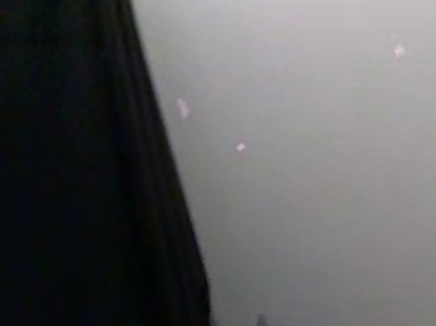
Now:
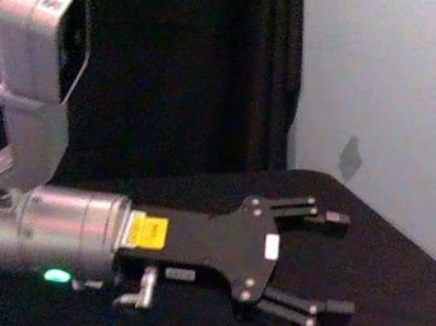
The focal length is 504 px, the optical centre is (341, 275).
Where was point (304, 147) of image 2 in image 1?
out of view
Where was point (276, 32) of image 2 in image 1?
[175, 248]
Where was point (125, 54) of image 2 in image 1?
[50, 306]
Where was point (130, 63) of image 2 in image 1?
[56, 311]
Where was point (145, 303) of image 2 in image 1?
out of view
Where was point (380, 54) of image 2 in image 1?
[259, 248]
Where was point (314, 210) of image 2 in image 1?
out of view
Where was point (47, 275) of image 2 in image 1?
out of view
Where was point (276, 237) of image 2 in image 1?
out of view
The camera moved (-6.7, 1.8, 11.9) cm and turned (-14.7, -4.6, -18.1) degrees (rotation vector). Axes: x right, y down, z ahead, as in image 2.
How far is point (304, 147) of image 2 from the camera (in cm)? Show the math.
Match in image 1: out of view, so can't triangulate
Depth by eye ~ 90.1 cm
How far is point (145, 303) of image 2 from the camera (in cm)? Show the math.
Match in image 1: out of view, so can't triangulate
Depth by eye ~ 28.9 cm
